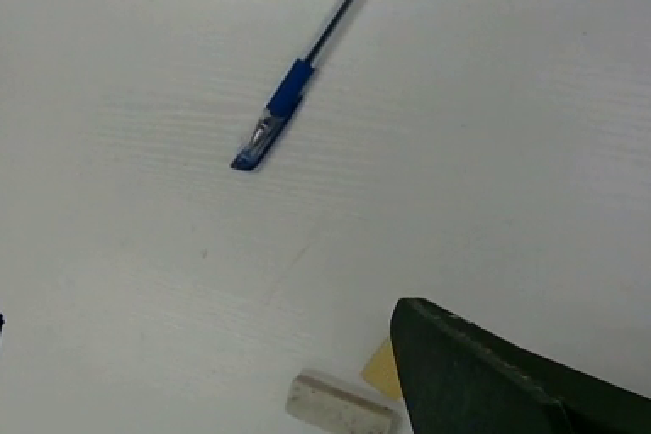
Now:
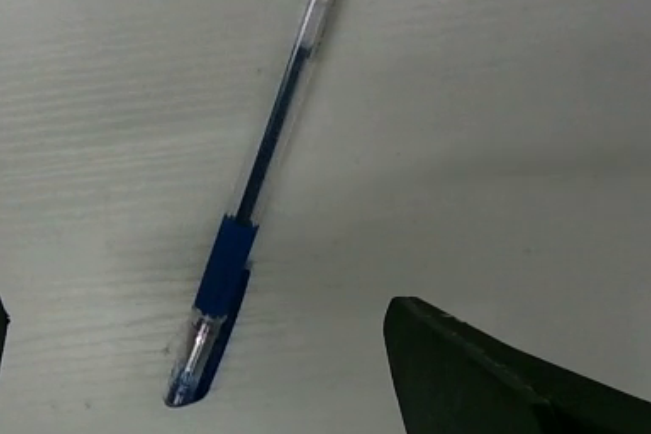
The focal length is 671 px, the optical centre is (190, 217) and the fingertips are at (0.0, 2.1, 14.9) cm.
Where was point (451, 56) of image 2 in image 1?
out of view
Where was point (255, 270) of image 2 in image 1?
[306, 98]
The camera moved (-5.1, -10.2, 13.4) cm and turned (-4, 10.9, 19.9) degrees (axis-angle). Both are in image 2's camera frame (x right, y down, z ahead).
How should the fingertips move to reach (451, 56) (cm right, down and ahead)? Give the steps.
Same point in image 1: out of view, so can't triangulate
Estimated depth ≈ 16.6 cm
Right of the camera = (x − centre x) × depth ÷ focal length = (451 − 190) × 16.6 ÷ 671 = 6.5 cm
Down from the camera = (y − centre y) × depth ÷ focal length = (56 − 217) × 16.6 ÷ 671 = -4.0 cm
Offset = (right, down, depth) − fingertips = (6.5, -4.0, 16.6) − (0.0, 2.1, 14.9) = (6.5, -6.1, 1.7) cm
Would closing now pinch that exact spot? no
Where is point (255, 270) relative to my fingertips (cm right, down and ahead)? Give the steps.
Same point in image 1: (306, 98)
Lens distortion: small
With the camera's turn undone = (306, 98) rotated by (4, -10.9, -19.9) degrees = (125, 40)
Parallax in y = 40 − 270 = -230 px
Pixels from centre = 40 − 217 = -177 px
Depth = (focal length × move down − pixels from centre × move ahead) ÷ parallax = (671 × (-10.2) − (-177) × 13.4) ÷ (-230) = (-6844.2 − (-2371.8)) ÷ (-230) = -4472.4 ÷ (-230) = 19.4 cm
Right of the camera = (x − centre x) × depth ÷ focal length = (255 − 190) × 19.4 ÷ 671 = 1.9 cm
Down from the camera = (y − centre y) × depth ÷ focal length = (270 − 217) × 19.4 ÷ 671 = 1.5 cm
Offset = (right, down, depth) − fingertips = (1.9, 1.5, 19.4) − (0.0, 2.1, 14.9) = (1.9, -0.6, 4.5) cm
Would closing now pinch that exact spot? no
